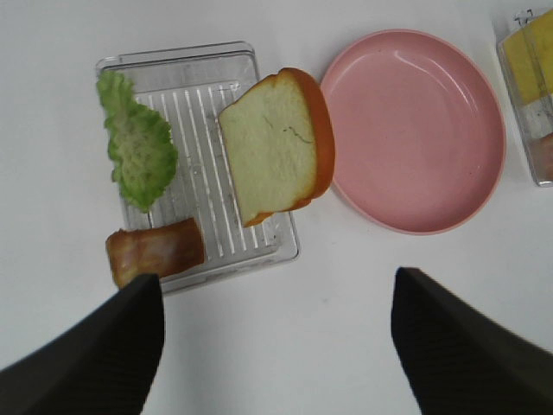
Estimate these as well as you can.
Still short of the plate at 413,108 after the jaws advance 0.18 m straight ahead?
yes

How much lateral travel brings the tool tip in line with the plate at 413,108 (m)? Number only. Count right as positive.
+0.153

